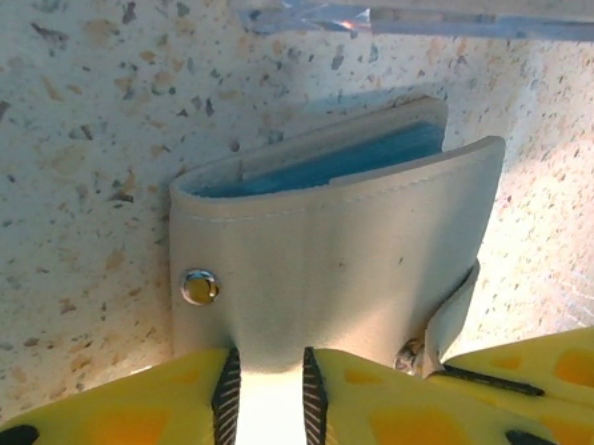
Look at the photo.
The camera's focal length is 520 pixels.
[request] distance camera the card holder at pixel (350, 251)
Report lengths in inches.
[reply] 3.7 inches from the camera.
[request] Tell me which way, left or right, the TCP should go for the card holder at pixel (350, 251).
[reply] Right, as far as I can tell.
